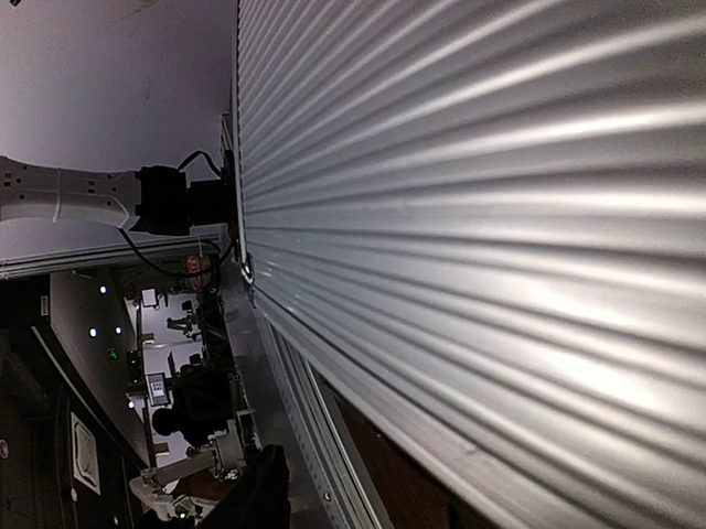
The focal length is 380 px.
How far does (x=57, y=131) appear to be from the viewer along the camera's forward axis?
0.48m

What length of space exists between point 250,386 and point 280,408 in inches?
10.23

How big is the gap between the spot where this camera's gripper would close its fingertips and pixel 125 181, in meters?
0.45

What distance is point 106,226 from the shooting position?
0.66 m

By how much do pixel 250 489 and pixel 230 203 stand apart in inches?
18.34

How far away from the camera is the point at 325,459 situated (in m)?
0.29

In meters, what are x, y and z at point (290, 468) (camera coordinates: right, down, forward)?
(-0.091, 0.279, 0.447)

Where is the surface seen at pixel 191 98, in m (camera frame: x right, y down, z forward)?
(-0.294, -0.288, 0.571)

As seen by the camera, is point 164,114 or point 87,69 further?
point 164,114

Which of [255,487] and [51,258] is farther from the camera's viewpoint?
[51,258]

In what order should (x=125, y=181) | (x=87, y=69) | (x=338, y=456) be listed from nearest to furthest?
(x=338, y=456) → (x=125, y=181) → (x=87, y=69)

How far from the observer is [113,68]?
1.521 feet

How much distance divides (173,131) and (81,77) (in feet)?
0.67

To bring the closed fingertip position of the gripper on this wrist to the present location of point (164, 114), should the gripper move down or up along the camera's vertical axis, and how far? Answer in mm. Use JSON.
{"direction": "up", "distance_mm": 318}

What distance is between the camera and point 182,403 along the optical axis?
2.39m

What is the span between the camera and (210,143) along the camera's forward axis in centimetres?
65.5

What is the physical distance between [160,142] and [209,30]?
22.6 centimetres

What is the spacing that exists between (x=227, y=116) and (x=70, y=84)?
0.30 m

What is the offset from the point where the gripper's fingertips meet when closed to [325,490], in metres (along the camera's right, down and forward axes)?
(-0.032, 0.157, 0.209)

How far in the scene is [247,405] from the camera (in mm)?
770

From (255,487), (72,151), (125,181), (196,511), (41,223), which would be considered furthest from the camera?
(196,511)

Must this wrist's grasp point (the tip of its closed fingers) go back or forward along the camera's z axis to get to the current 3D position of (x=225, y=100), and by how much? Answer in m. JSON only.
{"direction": "forward", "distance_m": 0.511}

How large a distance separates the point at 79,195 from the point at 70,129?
0.931ft

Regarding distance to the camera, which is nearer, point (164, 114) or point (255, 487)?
point (255, 487)

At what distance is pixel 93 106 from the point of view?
19.27 inches

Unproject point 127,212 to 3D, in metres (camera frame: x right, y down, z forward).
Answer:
(-0.281, -0.061, 0.394)

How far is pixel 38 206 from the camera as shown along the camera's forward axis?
30.5 centimetres
